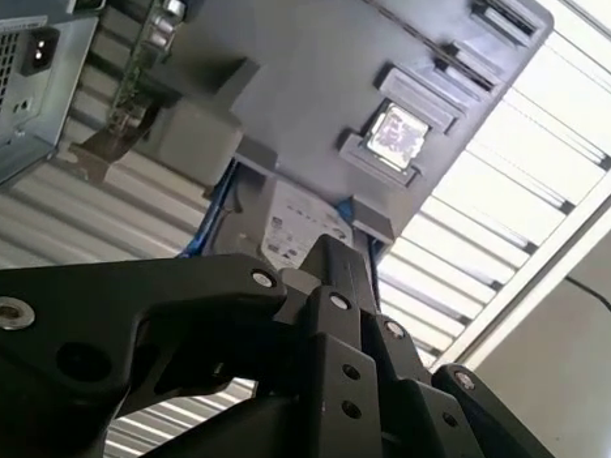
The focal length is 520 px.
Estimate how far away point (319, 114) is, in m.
0.336
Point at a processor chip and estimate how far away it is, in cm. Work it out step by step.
Position in the image: (398, 135)
Edges: (375, 124), (419, 152)
Apparent span = √((419 - 375)² + (152 - 124)²) = 52 px
Physical span ≈ 3.5 cm
Depth = focal length × physical span / apparent span = 520 × 3.5 / 52 = 35.0 cm
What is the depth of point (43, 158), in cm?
33.4
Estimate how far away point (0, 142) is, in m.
0.301
